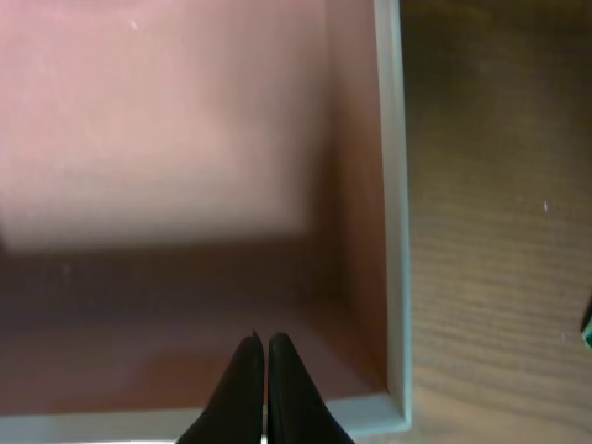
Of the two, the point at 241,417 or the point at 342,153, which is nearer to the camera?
the point at 241,417

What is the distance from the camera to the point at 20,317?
179 mm

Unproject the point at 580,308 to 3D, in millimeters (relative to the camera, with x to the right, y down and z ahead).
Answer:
(125, 38, 186)

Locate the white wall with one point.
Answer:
(390, 196)

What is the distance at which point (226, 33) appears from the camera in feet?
0.542

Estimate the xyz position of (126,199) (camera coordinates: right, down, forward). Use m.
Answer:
(-0.076, -0.010, 0.173)

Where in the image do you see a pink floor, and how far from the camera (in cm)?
(147,147), 17.0 cm

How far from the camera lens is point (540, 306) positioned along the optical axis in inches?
7.28

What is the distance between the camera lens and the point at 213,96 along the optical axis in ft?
0.551

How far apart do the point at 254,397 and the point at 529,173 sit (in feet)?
0.531

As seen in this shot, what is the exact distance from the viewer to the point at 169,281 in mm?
179

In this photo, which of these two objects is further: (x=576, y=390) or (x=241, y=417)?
(x=576, y=390)

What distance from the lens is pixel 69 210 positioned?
0.173m

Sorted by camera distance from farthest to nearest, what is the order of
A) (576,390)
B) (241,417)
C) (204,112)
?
(576,390)
(204,112)
(241,417)

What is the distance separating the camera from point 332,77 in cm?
16.7

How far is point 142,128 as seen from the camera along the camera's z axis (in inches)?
6.64

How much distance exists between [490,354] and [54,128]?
0.219 metres

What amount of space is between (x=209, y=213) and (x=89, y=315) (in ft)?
0.247

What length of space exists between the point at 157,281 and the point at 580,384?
19.7 centimetres
